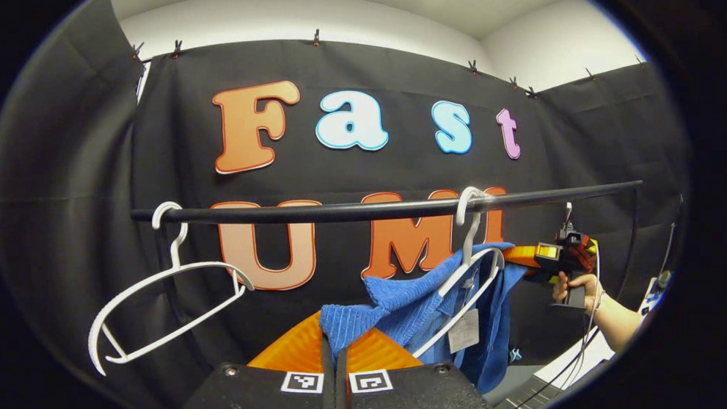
Q1. At which pixel can you see a black rail, and how far away, in inches?
A1. (381,209), 7.8 inches

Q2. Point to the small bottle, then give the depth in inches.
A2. can't see any small bottle

Q3. How much distance separates the camera from the spot at pixel (415,100)? In inches, please. Just the number.
A3. 29.5

Q4. Work out how far the spot at pixel (258,59) is from the camera's viewpoint. In inches, please. Just the number.
A4. 22.2

